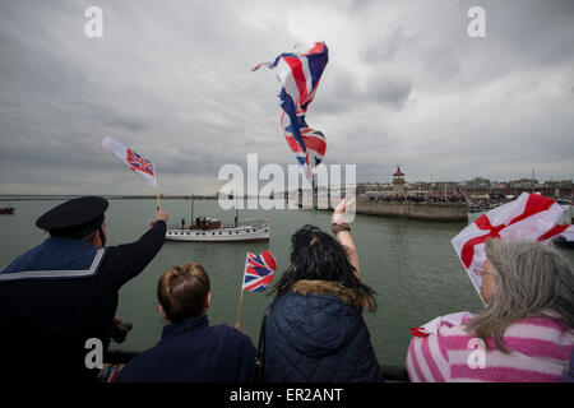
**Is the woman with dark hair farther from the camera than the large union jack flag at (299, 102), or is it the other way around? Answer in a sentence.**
The large union jack flag is more distant.

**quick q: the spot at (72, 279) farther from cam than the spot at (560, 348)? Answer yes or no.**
yes

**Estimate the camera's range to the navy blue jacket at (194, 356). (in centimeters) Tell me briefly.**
Estimated at 114.7 cm.

